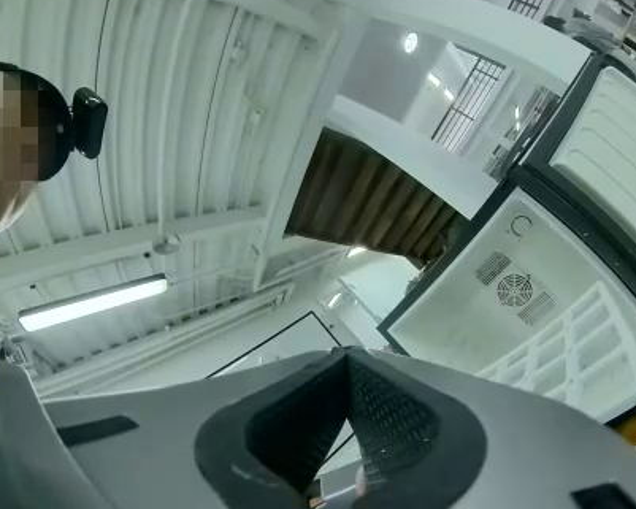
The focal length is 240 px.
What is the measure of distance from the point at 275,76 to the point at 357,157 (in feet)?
3.585

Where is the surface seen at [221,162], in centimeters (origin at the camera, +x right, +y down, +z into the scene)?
(-76.3, -69.6, 173.0)

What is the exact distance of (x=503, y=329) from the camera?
0.473 meters

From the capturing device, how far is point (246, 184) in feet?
6.657

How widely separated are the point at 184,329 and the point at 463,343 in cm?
279.5

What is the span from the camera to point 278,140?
183.5 centimetres

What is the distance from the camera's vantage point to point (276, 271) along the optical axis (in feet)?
9.905

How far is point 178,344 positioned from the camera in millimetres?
2601

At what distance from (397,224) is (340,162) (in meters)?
1.145

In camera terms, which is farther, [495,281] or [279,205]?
[279,205]

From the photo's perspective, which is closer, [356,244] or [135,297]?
[135,297]

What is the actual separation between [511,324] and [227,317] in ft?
9.565

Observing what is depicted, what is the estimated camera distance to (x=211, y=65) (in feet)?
3.810

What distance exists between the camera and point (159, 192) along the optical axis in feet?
4.440

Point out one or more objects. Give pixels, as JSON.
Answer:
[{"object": "shelf", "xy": [565, 340]}]

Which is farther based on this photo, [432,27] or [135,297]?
[135,297]

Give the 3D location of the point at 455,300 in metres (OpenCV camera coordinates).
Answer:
(0.348, 0.124, 0.550)

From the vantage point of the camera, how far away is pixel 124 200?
4.741 ft
